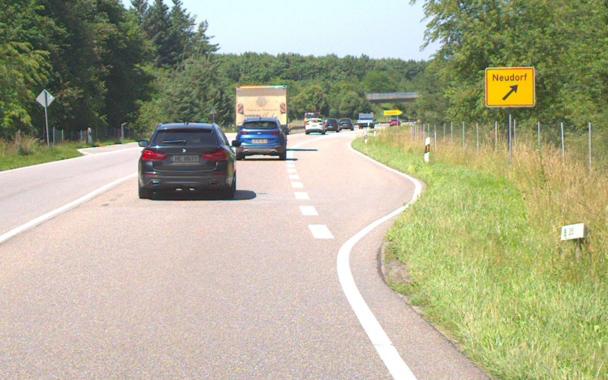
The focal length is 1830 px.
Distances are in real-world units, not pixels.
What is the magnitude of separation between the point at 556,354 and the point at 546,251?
9.17m

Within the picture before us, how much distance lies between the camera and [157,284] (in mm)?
16928

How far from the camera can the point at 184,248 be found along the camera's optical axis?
70.9 ft

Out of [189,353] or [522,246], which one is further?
[522,246]

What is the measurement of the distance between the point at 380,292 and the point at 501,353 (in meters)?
4.54

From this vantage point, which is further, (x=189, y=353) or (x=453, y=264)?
(x=453, y=264)

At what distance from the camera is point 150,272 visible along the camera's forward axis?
18187 mm

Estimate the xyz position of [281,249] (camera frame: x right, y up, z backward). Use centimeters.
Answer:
(-26, -70, -2165)

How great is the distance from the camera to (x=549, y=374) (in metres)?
10.7

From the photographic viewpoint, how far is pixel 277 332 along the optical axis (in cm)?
1323

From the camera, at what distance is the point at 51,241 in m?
22.3

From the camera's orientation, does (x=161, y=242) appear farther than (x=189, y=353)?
Yes

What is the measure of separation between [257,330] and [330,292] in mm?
3126

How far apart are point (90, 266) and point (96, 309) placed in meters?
4.23

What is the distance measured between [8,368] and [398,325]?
3.64m

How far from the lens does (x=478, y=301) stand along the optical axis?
14.4m

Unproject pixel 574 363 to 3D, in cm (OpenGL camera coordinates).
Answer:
(162, -103, -1107)

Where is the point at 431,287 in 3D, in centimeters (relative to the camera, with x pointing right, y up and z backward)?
(119, -90, -1710)

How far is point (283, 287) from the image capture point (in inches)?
658

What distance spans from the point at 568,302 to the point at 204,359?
357 cm

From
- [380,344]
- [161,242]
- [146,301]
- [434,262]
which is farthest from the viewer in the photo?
[161,242]

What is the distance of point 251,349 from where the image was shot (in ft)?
40.2

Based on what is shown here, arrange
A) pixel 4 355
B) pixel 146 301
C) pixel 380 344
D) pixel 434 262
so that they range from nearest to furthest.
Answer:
pixel 4 355, pixel 380 344, pixel 146 301, pixel 434 262
